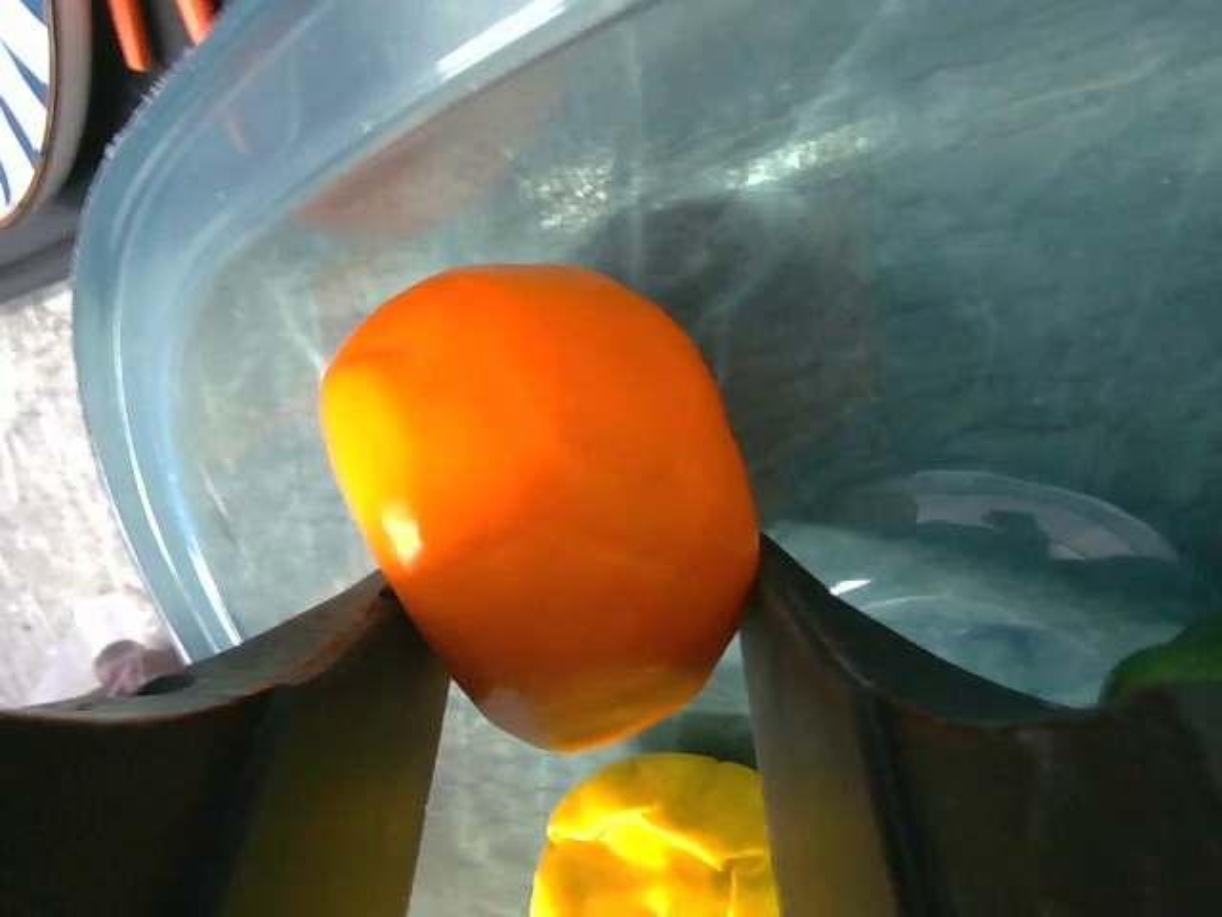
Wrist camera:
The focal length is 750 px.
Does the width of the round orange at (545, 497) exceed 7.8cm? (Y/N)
N.
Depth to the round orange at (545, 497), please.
About 9.6cm.
